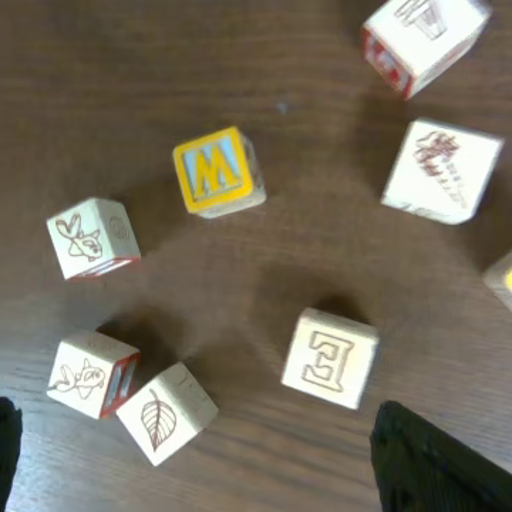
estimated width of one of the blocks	3.2 centimetres
